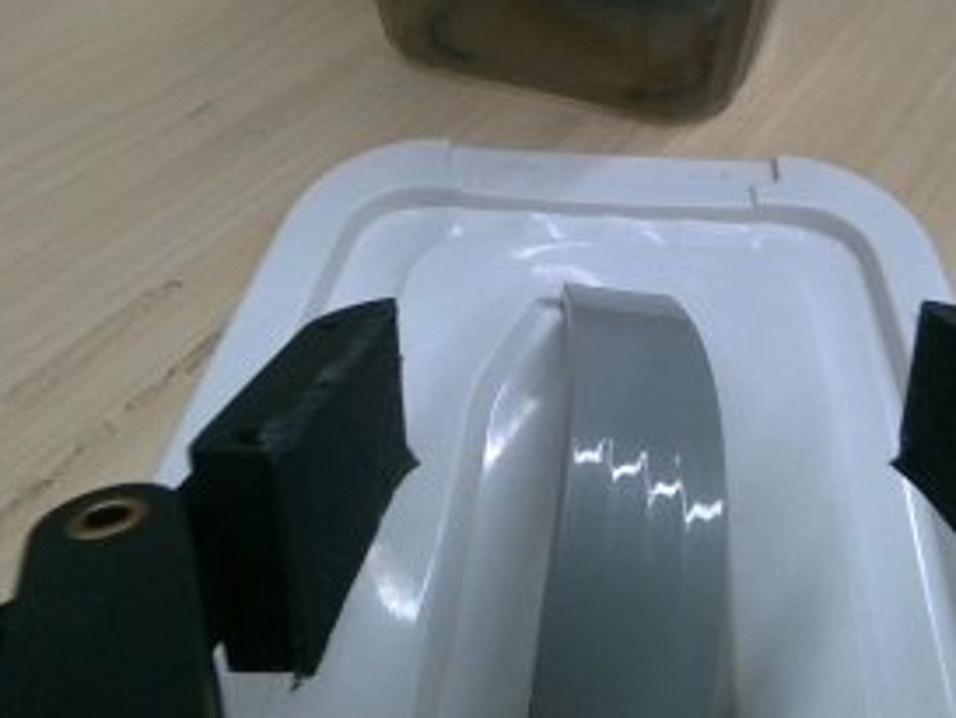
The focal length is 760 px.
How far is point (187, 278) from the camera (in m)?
0.20
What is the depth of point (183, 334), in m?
0.19
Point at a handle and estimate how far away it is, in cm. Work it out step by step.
Position in the image: (635, 457)
Opposite edges: (561, 501), (722, 515)
Size in the image = sqrt((722 - 561)**2 + (515 - 501)**2) = 162 px
True size ~ 2.4 cm
Depth = focal length * true size / size in the image = 760 * 2.4 / 162 = 11.3 cm
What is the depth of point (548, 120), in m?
0.25
